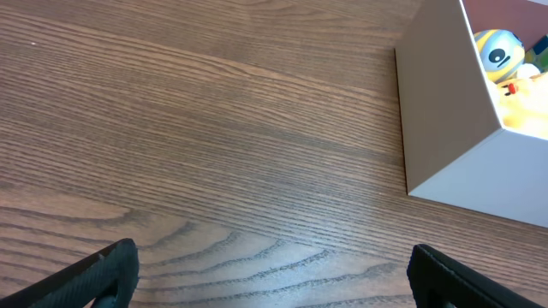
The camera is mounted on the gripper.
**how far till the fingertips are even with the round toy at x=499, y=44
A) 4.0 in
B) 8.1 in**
B

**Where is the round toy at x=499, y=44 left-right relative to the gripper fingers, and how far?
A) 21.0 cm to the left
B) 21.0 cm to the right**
B

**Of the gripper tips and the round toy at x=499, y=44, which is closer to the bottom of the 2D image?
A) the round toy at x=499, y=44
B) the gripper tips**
B

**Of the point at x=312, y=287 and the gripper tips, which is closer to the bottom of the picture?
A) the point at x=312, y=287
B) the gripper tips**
A

